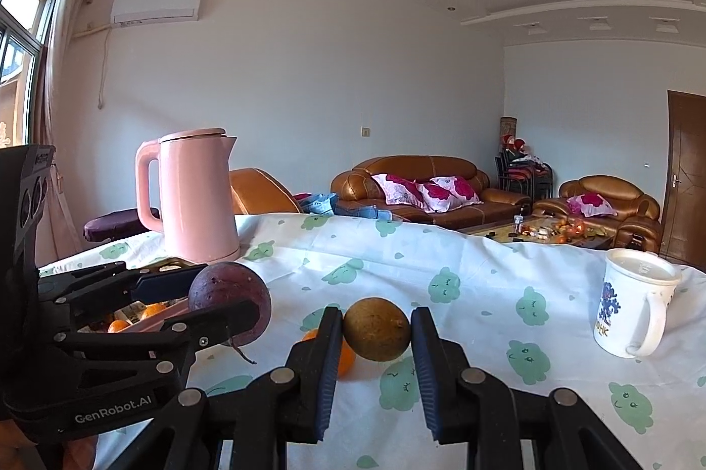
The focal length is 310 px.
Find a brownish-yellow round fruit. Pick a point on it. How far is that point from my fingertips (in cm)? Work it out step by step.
Where the fingertips would meet: at (376, 321), depth ~ 12.9 cm
Brownish-yellow round fruit: at (374, 324), depth ~ 11.3 cm
Forward = object depth - fingertip depth = 11.3 - 12.9 = -1.6 cm
Right of the fingertips ~ -0.1 cm
Down from the fingertips ~ -0.3 cm
Distance = sqrt(forward**2 + right**2 + down**2) = sqrt((-1.6)**2 + (-0.1)**2 + (-0.3)**2) = 1.6 cm
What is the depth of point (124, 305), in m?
0.14
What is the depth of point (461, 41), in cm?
348.9
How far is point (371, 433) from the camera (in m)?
0.18
